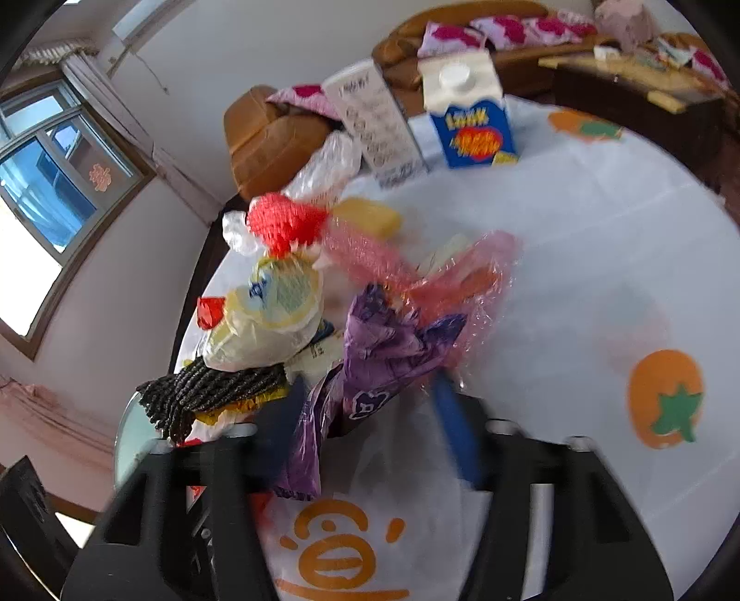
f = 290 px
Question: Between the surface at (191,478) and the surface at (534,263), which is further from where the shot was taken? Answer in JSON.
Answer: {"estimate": "surface at (534,263)"}

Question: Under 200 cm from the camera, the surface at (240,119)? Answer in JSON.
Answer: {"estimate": true}

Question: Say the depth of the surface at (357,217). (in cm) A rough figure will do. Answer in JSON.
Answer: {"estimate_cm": 22}

